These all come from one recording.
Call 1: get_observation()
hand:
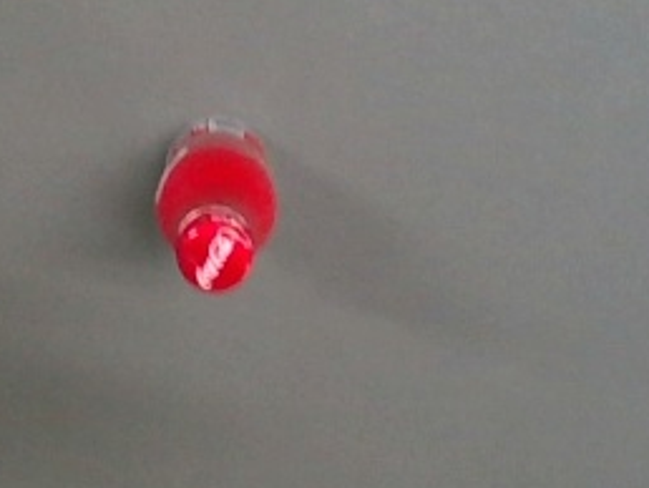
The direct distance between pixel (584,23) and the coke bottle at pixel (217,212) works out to 10.3 in.
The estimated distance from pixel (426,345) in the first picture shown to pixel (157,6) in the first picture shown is 9.2 in.
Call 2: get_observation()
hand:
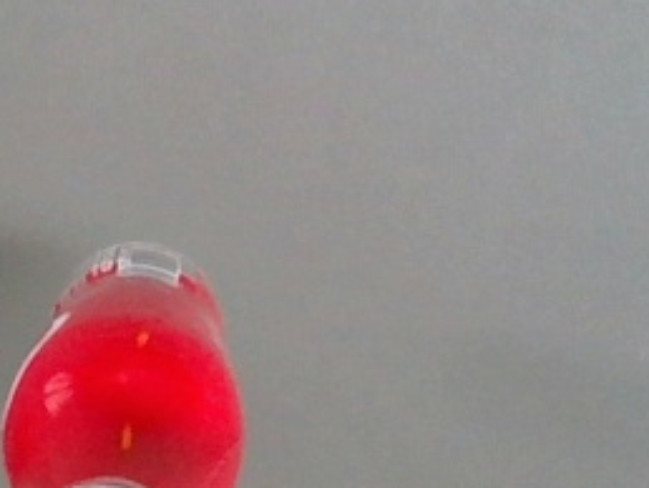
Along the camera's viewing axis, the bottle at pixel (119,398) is 6.6 in out.
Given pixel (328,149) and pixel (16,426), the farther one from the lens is pixel (328,149).
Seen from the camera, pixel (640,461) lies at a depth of 26.9 in.
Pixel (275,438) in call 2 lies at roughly 24.9 in from the camera.
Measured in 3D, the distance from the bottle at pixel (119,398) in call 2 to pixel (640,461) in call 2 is 23.0 in.
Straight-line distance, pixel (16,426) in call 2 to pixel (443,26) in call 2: 17.6 in.
